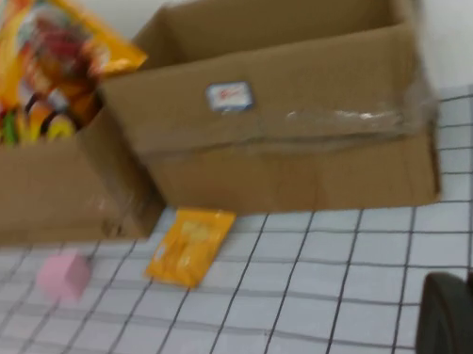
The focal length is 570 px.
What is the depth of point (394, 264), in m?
0.491
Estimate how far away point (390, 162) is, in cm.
50.2
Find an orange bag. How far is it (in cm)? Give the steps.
Position in the image: (185, 254)
Edge pixels: (170, 283), (207, 211)
Apparent size = sqrt((207 - 170)^2 + (283 - 211)^2) = 81 px
Real size ≈ 8.0 cm
Depth = focal length * real size / apparent size = 570 * 8.0 / 81 = 56.3 cm
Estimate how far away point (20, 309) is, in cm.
59.2
